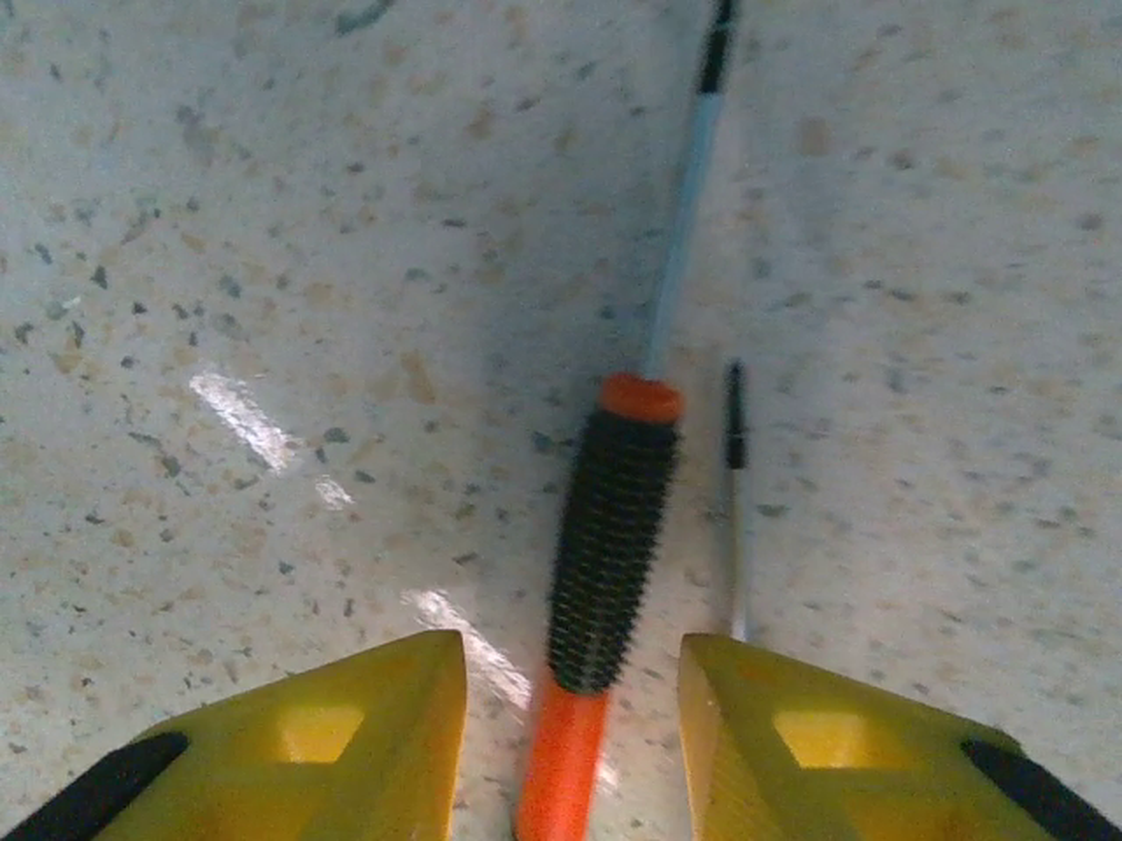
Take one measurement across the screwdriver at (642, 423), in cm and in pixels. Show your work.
Actual span ~ 1.1 cm
Edges: (593, 413), (675, 431)
Span in the image = sqrt((675 - 593)**2 + (431 - 413)**2) = 84 px
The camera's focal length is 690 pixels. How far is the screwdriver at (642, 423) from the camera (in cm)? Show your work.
Depth = focal length * actual span / span in the image = 690 * 1.1 / 84 = 9.0 cm
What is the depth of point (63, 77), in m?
0.082
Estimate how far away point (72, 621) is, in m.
0.105
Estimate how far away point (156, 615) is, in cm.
10.5
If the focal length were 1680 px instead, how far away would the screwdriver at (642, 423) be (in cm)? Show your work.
Depth = focal length * actual span / span in the image = 1680 * 1.1 / 84 = 22.0 cm
